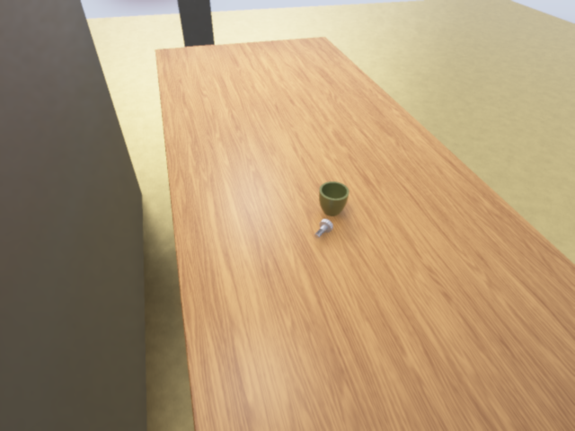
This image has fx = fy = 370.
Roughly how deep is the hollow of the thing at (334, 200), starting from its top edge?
2.0 inches
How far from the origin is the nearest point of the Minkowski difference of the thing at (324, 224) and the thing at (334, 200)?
1.2 inches
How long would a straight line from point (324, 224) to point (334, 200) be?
2.1 inches
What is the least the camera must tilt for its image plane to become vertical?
43 degrees
